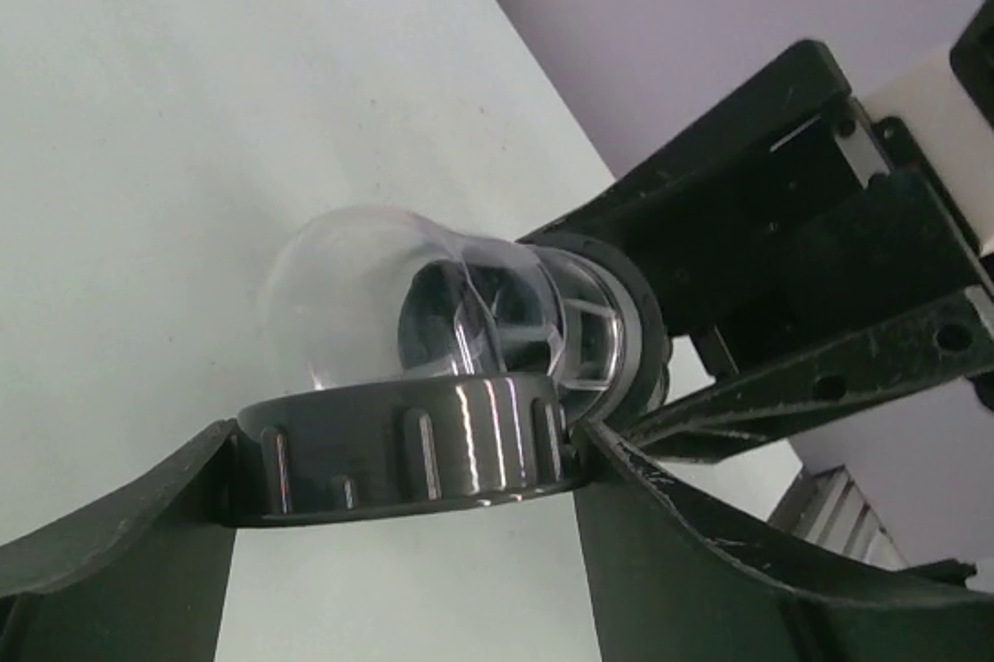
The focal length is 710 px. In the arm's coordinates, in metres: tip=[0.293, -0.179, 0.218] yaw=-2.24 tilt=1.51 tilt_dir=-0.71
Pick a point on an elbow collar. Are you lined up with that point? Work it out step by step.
Elbow collar: pixel (376, 438)
Going straight down, the gripper lands at: (124, 626)
Offset right in the image: about -0.020 m, after correcting for the viewing angle (in raw pixels, the point is right of the landing spot)
Offset up in the image: about -0.017 m, after correcting for the viewing angle (in raw pixels, the point is above the landing spot)
Image right, in the arm's axes = (cos(yaw), sin(yaw)) = (cos(-2.24), sin(-2.24)) = (-0.620, -0.784)
Image up, in the arm's axes = (-sin(yaw), cos(yaw)) = (0.784, -0.620)
Move = offset right * image right + offset up * image up = -0.020 * (-0.620, -0.784) + (-0.017) * (0.784, -0.620) = (-0.001, 0.026) m
New position = tip + move = (0.293, -0.179) + (-0.001, 0.026) = (0.292, -0.153) m
Distance to move = sqrt((-0.001)^2 + 0.026^2) = 0.026 m
Lined up (within 0.02 m)? 0.026 >= 0.02, so no
